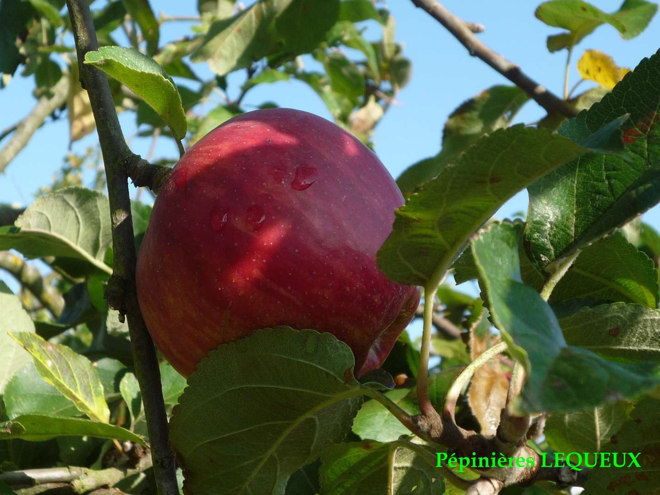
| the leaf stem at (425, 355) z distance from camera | 0.239 metres |
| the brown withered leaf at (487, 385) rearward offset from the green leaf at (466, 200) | 0.098 metres |
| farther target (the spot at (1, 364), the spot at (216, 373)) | the spot at (1, 364) |
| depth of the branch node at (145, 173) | 0.279 metres |
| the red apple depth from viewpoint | 0.243 metres |
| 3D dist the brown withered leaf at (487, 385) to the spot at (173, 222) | 0.124 metres |
